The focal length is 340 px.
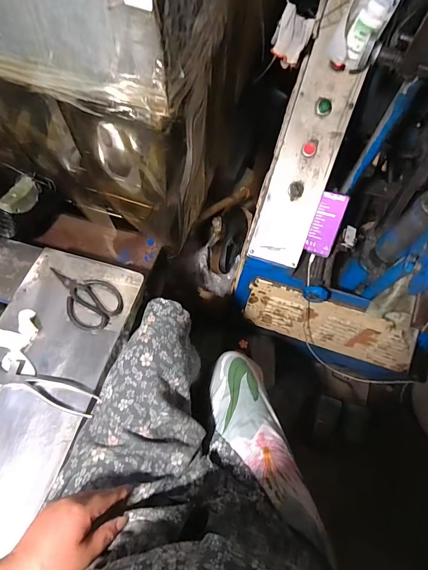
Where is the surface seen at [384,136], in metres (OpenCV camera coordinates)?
(0.342, -0.297, 0.717)

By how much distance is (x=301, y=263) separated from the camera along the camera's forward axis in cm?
91.1

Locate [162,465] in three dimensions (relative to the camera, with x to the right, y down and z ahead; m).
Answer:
(-0.079, 0.276, 0.503)

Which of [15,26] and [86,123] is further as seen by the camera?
[86,123]

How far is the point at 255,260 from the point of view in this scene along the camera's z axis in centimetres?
87.8

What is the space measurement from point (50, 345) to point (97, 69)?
0.440 meters

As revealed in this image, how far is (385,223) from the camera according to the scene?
908mm

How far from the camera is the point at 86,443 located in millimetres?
493

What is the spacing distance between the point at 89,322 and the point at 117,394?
0.160m

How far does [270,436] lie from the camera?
582mm

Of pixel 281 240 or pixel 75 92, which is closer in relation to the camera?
pixel 75 92

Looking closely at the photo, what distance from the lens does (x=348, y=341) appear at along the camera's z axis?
3.508ft

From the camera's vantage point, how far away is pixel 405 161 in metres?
1.063

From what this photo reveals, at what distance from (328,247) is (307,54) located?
43.2 centimetres

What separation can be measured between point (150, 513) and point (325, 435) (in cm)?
96.9

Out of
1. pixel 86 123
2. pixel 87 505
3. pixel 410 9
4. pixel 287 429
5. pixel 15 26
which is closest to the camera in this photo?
pixel 87 505

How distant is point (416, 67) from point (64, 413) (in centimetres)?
79.7

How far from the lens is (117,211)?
2.462ft

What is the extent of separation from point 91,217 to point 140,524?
0.636 metres

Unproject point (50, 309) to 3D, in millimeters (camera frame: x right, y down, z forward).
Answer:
(-308, 47, 630)

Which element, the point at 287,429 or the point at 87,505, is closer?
the point at 87,505

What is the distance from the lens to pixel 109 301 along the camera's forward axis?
0.639 meters

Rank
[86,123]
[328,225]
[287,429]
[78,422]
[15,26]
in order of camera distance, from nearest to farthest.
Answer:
[15,26] → [78,422] → [86,123] → [328,225] → [287,429]
